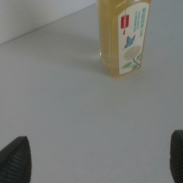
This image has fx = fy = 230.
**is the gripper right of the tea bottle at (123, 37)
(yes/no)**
No

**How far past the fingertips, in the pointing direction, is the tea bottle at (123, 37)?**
That'd be 21.5 centimetres.

